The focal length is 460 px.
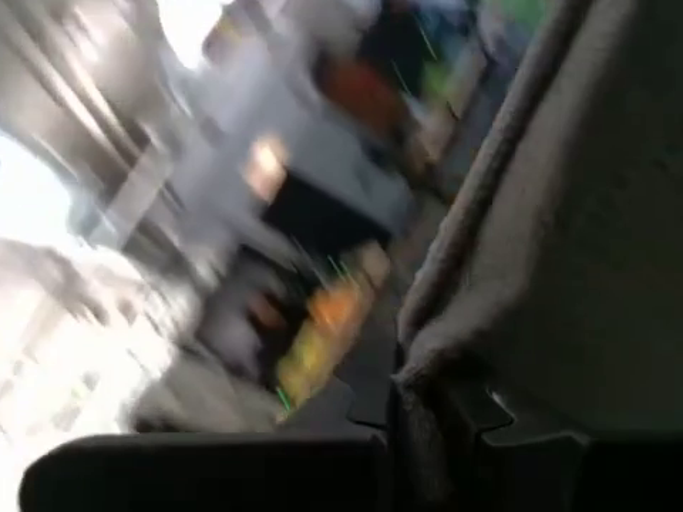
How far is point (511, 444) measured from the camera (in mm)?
49

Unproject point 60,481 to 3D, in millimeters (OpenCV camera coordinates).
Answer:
(-22, 18, 37)

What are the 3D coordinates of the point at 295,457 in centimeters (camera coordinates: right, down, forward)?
(-0.4, 1.6, 3.5)

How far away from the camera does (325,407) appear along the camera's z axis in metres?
0.065

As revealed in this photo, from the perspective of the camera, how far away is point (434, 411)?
0.248 feet

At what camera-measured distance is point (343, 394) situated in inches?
2.70

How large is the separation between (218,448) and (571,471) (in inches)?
1.11

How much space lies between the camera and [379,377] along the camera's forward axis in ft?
0.242

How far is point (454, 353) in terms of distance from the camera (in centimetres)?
8.4

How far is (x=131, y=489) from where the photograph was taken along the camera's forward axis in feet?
0.122

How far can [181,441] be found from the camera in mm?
36

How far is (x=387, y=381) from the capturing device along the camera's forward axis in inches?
2.87

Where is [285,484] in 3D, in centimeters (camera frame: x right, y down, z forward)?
(-0.4, 1.8, 3.6)
